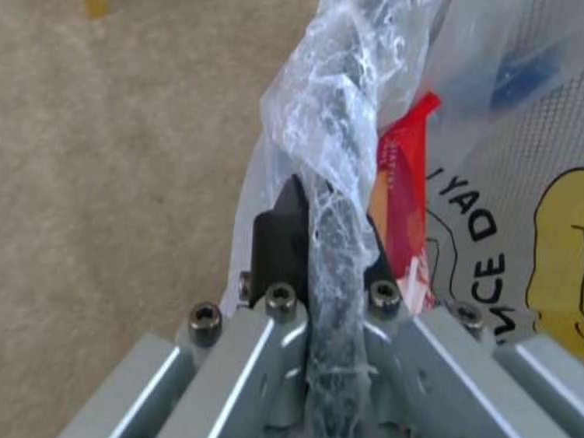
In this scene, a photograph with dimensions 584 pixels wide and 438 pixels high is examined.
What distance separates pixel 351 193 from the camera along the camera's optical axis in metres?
0.11

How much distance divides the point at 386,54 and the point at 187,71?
0.44m

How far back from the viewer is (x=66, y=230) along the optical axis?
416 millimetres

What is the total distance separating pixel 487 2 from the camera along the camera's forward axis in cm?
17.9

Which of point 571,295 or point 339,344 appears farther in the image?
point 571,295

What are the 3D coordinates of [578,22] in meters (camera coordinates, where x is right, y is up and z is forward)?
(0.133, 0.068, 0.180)

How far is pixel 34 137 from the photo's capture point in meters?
0.43

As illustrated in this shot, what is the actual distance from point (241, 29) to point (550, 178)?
0.45 metres

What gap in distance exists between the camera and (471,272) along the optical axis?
0.873 feet

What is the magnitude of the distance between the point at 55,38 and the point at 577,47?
54.3 cm

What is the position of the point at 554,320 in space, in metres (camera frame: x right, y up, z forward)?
(0.161, -0.047, 0.242)

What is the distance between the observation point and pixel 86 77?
47.0 centimetres

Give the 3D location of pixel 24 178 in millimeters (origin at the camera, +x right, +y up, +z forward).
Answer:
(-309, 35, 417)

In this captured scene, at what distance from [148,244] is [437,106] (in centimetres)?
35.2

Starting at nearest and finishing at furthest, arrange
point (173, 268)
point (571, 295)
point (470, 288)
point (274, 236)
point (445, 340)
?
point (445, 340), point (274, 236), point (571, 295), point (470, 288), point (173, 268)

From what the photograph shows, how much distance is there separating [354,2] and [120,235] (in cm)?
38.6

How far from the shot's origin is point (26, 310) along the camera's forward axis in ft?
1.27

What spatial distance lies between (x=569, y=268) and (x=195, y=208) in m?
0.37

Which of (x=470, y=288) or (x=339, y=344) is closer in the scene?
(x=339, y=344)

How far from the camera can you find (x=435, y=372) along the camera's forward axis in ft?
0.27

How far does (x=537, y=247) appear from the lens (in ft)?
0.78

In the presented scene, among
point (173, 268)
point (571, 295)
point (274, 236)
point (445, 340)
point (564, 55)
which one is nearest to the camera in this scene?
point (445, 340)

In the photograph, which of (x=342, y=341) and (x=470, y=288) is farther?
(x=470, y=288)
